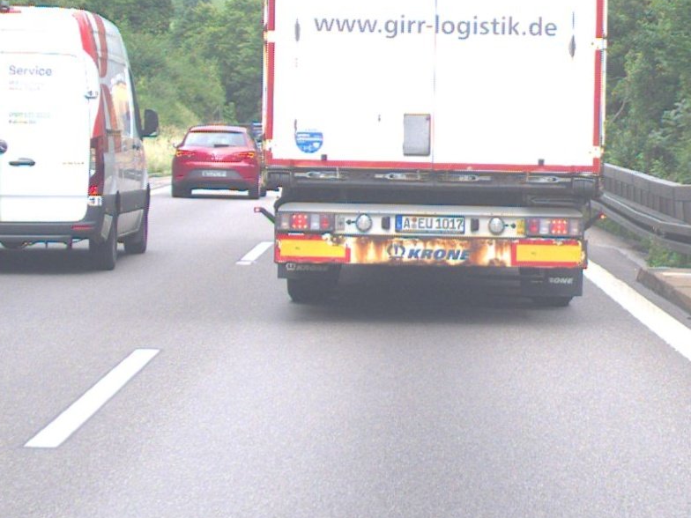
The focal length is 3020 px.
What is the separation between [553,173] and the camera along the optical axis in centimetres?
2173

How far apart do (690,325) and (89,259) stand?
32.2 ft

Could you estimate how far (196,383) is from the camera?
17.4 metres

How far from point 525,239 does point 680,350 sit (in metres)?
2.04

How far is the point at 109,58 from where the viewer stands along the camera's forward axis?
2811 cm

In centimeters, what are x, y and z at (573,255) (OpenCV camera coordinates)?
(166, -3, 2192)

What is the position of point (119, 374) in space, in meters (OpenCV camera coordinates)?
(-1.33, 0.68, 17.79)

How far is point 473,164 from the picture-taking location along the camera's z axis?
21669 millimetres

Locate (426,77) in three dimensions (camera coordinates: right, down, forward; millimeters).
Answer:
(581, -1293, 21649)

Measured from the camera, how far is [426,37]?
71.0ft

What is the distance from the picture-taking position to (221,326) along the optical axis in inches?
869

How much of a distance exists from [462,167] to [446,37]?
93 centimetres

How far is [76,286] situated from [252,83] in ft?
17.5

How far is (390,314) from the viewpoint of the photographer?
23.7 metres

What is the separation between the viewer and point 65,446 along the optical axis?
1407 cm

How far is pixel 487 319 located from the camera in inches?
918
